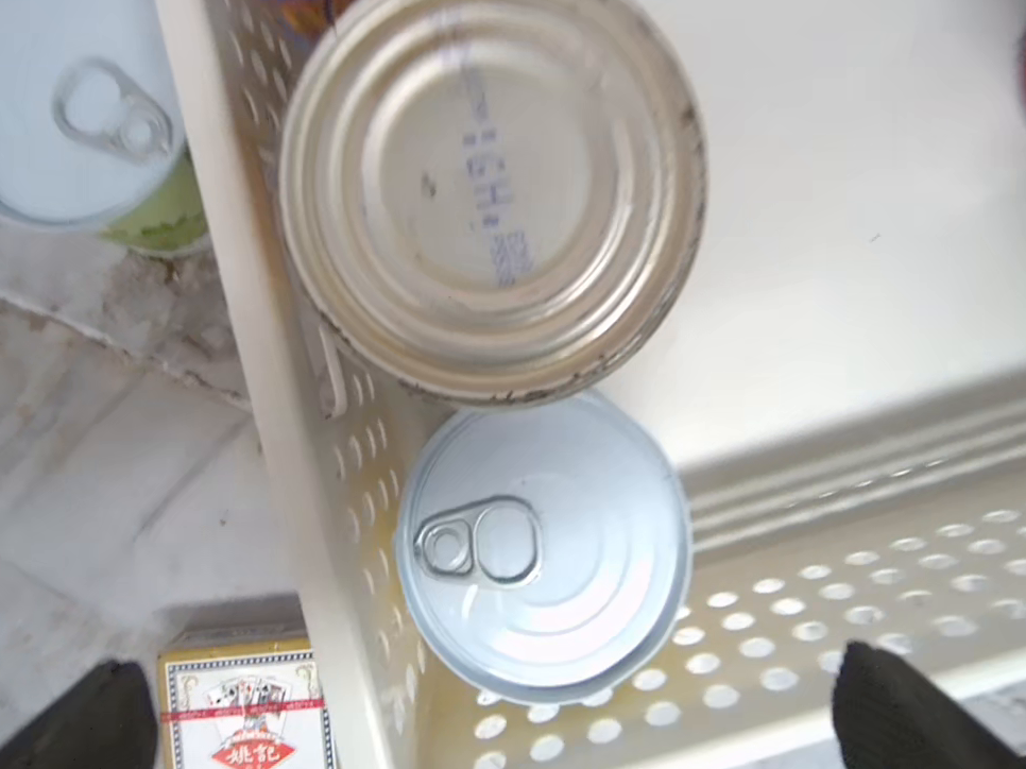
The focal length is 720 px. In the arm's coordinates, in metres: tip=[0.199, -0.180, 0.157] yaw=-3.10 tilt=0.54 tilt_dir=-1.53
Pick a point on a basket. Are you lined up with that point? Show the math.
Basket: at (922, 575)
Going straight down, the gripper lands at: (494, 524)
Offset right in the picture: about 0.120 m
Offset up in the picture: about -0.018 m
Picture right, in the arm's axes = (cos(yaw), sin(yaw)) = (cos(-3.10), sin(-3.10)) = (-0.999, -0.042)
Picture up, in the arm's axes = (-sin(yaw), cos(yaw)) = (0.042, -0.999)
Move = offset right * picture right + offset up * picture up = 0.120 * (-0.999, -0.042) + (-0.018) * (0.042, -0.999) = (-0.121, 0.013) m
Goal = tip + move = (0.199, -0.180) + (-0.121, 0.013) = (0.078, -0.167) m
Distance to move = sqrt((-0.121)^2 + 0.013^2) = 0.122 m
Lined up (within 0.02 m)? 0.122 >= 0.02, so no
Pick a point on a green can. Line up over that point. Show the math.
Green can: at (50, 89)
Going straight down, the gripper lands at: (494, 524)
Offset right in the picture: about -0.120 m
Offset up in the picture: about 0.108 m
Picture right, in the arm's axes = (cos(yaw), sin(yaw)) = (cos(-3.10), sin(-3.10)) = (-0.999, -0.042)
Picture up, in the arm's axes = (-sin(yaw), cos(yaw)) = (0.042, -0.999)
Move = offset right * picture right + offset up * picture up = -0.120 * (-0.999, -0.042) + 0.108 * (0.042, -0.999) = (0.124, -0.103) m
Goal = tip + move = (0.199, -0.180) + (0.124, -0.103) = (0.323, -0.283) m
Distance to move = sqrt(0.124^2 + (-0.103)^2) = 0.161 m
Already lined up (within 0.02 m)? 0.161 >= 0.02, so no
